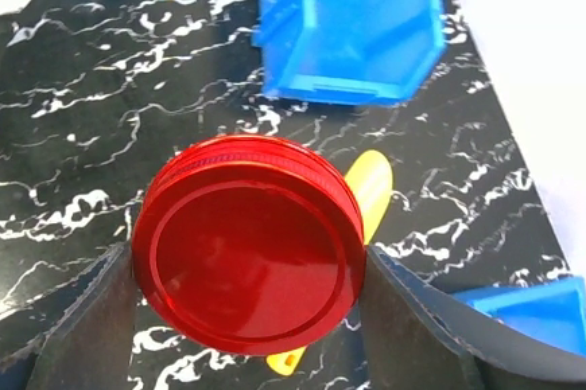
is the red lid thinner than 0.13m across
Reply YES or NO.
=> YES
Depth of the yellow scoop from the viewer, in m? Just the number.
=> 0.510
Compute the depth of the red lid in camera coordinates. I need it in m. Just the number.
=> 0.138
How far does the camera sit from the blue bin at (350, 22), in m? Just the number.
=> 0.590
